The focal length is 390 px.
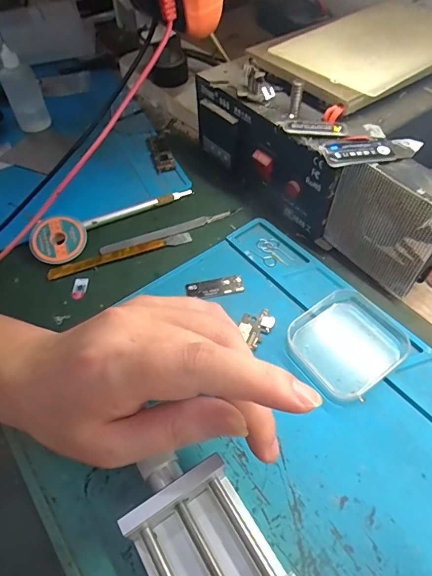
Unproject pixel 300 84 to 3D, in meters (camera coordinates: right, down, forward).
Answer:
(0.058, -0.140, 0.271)

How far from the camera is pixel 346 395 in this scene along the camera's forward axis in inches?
9.77

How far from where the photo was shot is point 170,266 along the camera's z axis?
1.054 feet

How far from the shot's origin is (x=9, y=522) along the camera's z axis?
0.716 ft

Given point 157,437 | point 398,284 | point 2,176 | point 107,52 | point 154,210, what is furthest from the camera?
point 107,52

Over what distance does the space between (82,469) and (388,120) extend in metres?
0.308

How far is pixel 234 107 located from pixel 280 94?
3.7 centimetres

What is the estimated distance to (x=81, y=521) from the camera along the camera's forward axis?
212 mm

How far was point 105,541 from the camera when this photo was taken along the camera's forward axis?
207 mm

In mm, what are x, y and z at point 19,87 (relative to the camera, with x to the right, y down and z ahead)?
(-192, -197, 387)

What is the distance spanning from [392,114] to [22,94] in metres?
0.349

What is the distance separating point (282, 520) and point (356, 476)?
4.8 centimetres

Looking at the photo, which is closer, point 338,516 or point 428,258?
point 338,516

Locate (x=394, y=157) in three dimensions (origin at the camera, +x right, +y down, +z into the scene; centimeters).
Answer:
(11.4, -8.3, 25.1)

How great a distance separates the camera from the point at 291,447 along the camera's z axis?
23.1cm

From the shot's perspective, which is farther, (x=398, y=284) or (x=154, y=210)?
(x=154, y=210)

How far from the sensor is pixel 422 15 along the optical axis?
1.141ft

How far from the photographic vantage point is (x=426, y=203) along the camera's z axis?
233mm

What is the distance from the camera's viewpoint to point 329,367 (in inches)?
10.22

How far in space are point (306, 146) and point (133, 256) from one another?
0.526 feet

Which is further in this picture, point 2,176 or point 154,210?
point 2,176

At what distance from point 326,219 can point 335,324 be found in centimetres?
8.4

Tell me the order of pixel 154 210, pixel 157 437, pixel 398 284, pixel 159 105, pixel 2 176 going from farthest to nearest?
pixel 159 105, pixel 2 176, pixel 154 210, pixel 398 284, pixel 157 437
